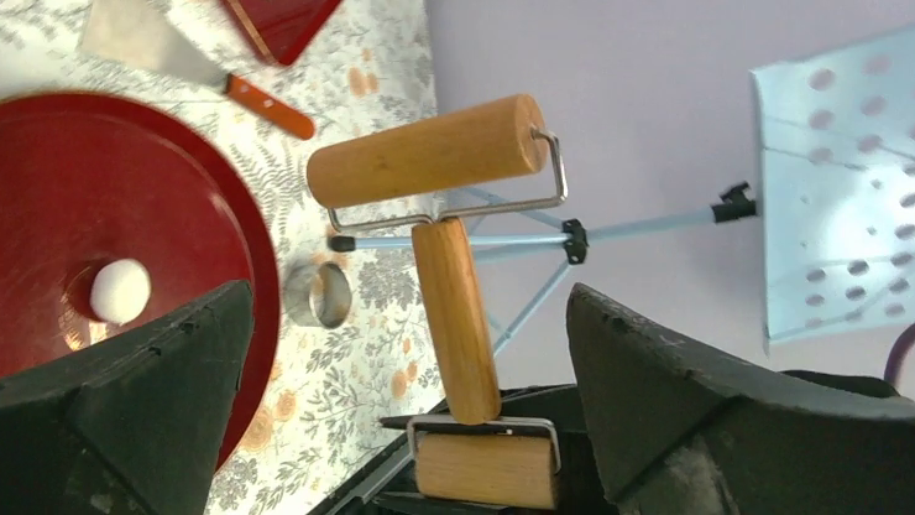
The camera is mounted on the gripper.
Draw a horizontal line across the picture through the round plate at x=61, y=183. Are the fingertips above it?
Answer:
no
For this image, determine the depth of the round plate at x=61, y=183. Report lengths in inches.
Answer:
14
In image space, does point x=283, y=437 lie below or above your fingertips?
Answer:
below
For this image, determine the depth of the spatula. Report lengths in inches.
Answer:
16
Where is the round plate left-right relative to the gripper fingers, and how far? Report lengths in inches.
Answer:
9 to the left
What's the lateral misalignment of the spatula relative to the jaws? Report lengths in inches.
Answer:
9 to the left
